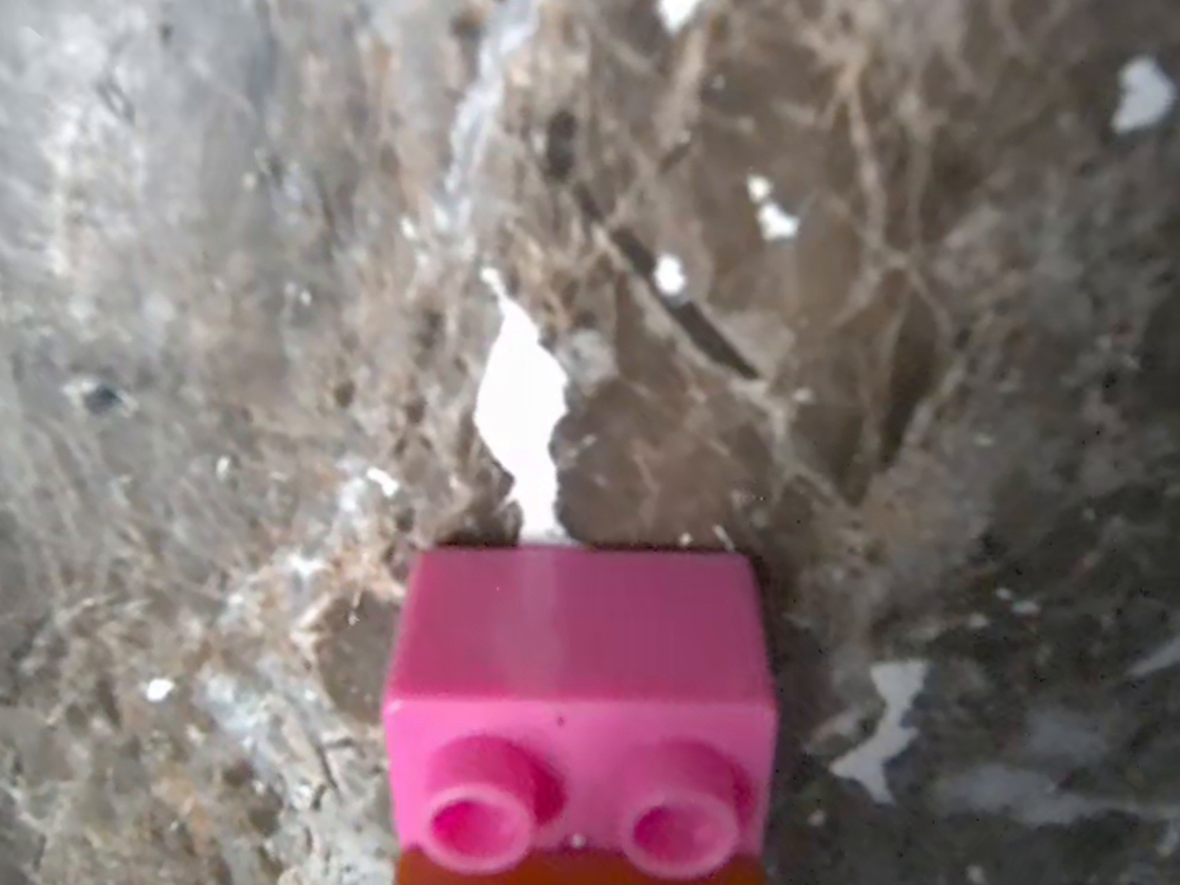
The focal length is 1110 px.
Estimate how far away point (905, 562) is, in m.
0.103
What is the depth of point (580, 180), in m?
0.087
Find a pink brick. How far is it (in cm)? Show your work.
Location: (576, 689)
Opposite edges: (385, 705), (776, 716)
Size in the image = √((776 - 385)² + (716 - 705)²) = 391 px
Physical size ≈ 3.1 cm
Distance = focal length × physical size / size in the image = 1110 × 3.1 / 391 = 8.8 cm
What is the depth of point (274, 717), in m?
0.122
